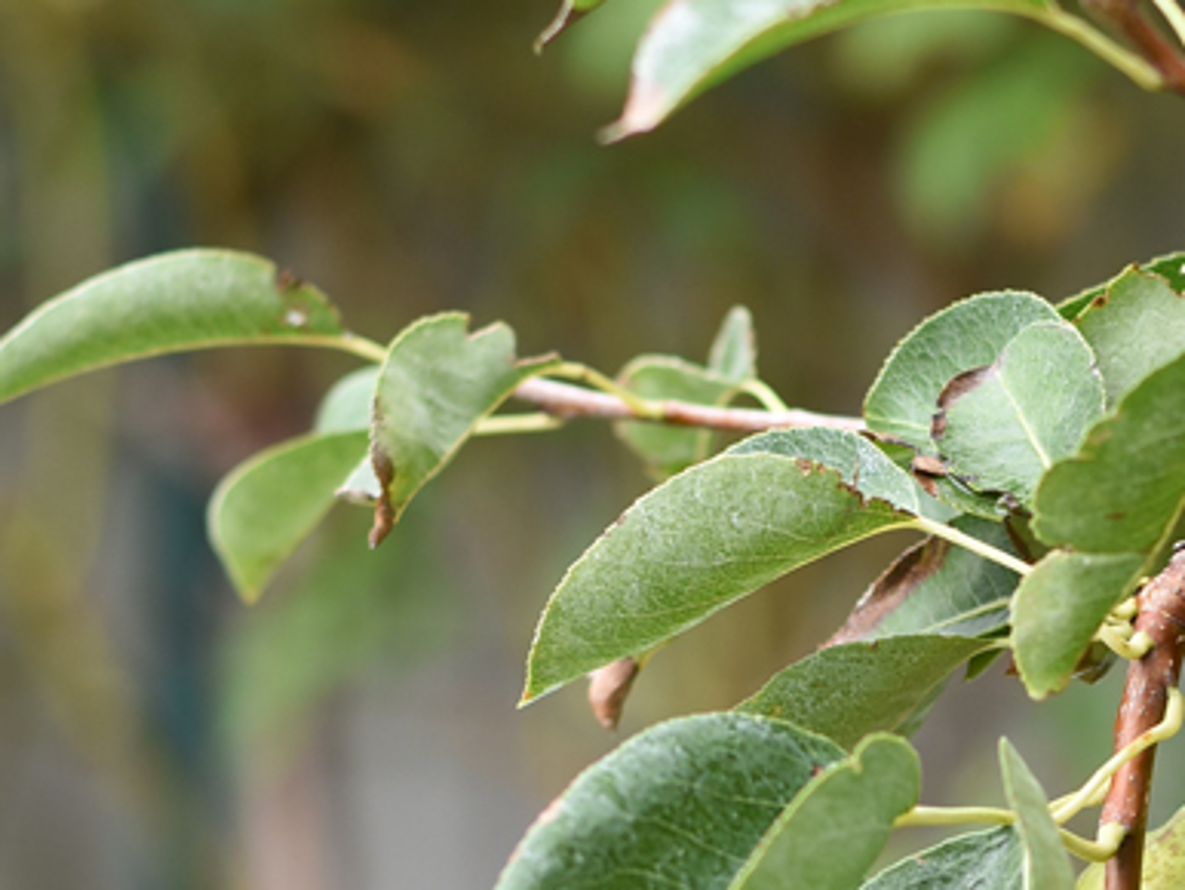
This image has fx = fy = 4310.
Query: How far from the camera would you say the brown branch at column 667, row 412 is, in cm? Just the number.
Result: 64
